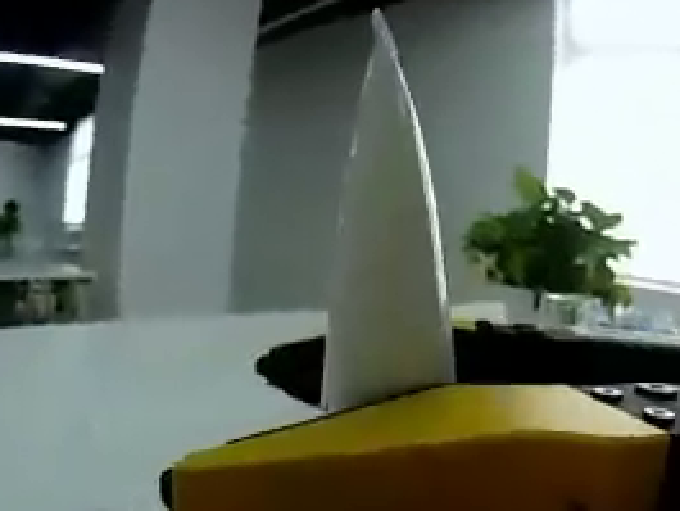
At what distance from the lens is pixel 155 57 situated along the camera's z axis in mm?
2614

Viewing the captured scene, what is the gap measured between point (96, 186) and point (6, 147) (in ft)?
8.628

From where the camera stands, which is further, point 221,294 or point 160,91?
point 221,294

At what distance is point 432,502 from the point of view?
0.145 feet

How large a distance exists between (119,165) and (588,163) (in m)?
2.305

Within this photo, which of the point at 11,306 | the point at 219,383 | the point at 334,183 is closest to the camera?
the point at 219,383

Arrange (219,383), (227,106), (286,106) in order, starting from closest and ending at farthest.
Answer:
(219,383) → (227,106) → (286,106)

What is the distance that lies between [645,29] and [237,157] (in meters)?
2.247

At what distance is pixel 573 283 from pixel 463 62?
2.105 meters

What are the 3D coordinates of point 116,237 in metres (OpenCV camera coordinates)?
(-1.134, -0.116, 2.620)

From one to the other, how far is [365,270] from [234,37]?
3.173 m

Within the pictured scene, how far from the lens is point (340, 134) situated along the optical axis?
3.257 metres

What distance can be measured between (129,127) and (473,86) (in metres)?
1.770

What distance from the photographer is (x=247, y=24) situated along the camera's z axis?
9.725 ft

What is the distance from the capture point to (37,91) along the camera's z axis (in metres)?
4.532

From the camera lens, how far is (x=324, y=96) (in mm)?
3371

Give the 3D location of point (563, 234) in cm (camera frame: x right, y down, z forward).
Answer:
(43.4, -4.9, 100.5)

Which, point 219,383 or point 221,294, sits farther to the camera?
point 221,294

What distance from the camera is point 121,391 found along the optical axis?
590mm

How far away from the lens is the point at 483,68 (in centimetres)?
267.7

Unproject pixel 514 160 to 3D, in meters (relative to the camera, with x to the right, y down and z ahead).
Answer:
(0.840, -0.479, 2.545)

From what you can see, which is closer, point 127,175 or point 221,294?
point 127,175

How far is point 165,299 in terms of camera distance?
2764 millimetres
